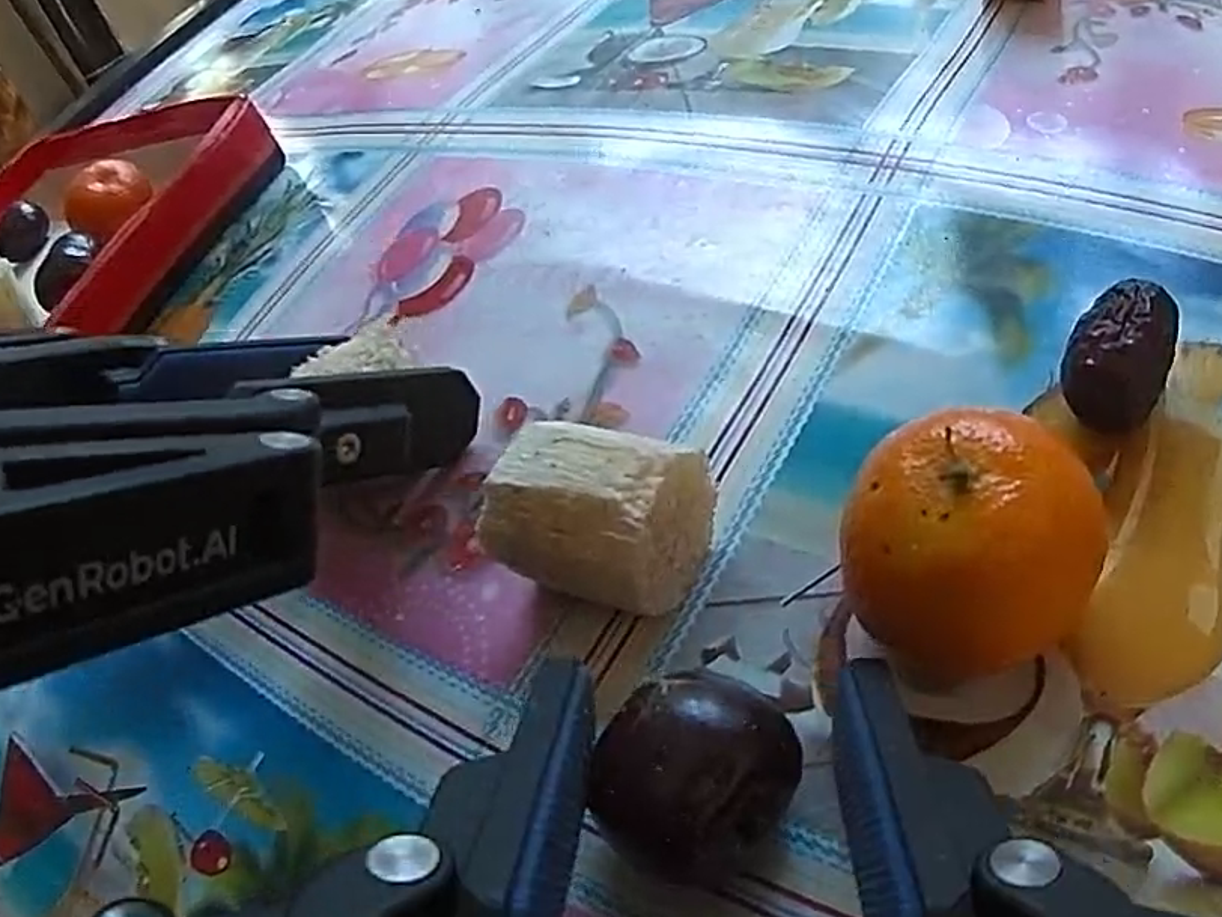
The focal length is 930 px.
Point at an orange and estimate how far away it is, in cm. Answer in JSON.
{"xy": [972, 521], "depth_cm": 10.7}
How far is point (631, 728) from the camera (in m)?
0.111
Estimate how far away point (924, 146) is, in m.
0.200
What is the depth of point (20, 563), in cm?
6.9
